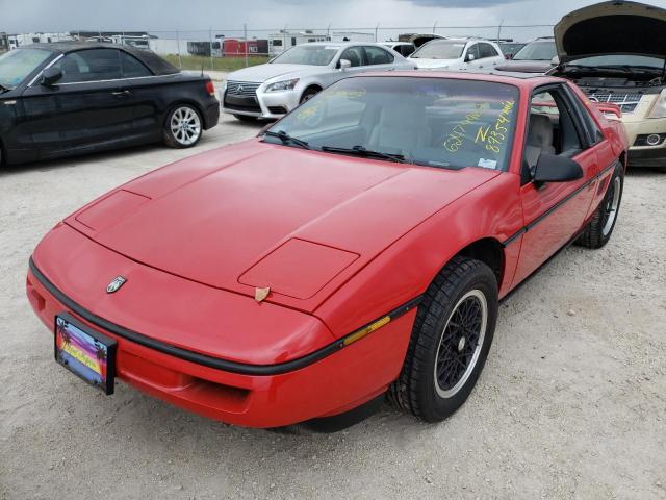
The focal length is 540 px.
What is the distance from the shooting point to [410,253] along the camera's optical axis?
193 cm

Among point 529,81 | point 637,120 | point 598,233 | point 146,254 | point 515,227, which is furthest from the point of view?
point 637,120

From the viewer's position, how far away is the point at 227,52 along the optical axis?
29.0 m

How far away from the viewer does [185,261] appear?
6.47 feet

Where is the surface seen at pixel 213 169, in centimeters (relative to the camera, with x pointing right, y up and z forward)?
(-62, 42, 281)

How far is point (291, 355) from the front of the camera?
1.61 metres

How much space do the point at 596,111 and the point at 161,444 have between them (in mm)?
3608

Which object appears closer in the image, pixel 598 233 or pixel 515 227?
pixel 515 227

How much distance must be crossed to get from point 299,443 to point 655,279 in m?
2.95

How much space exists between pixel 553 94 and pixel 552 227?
0.99m

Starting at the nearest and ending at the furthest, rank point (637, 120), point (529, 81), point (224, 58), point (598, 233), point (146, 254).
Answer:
point (146, 254) → point (529, 81) → point (598, 233) → point (637, 120) → point (224, 58)

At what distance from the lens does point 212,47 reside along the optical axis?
2619 centimetres

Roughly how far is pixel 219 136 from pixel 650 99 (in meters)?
5.99

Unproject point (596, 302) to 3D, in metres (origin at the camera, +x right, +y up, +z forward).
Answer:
(1.70, -0.34, 3.46)

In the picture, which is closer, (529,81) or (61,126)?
(529,81)

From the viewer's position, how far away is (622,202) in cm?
557

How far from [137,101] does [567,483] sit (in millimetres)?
6623

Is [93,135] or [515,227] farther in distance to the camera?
[93,135]

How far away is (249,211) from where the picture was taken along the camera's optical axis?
226 cm

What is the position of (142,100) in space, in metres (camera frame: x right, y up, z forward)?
(-2.48, 1.94, 7.00)

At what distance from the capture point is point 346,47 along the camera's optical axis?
9984 mm

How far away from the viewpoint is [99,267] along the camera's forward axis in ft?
6.78

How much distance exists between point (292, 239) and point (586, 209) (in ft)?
7.76
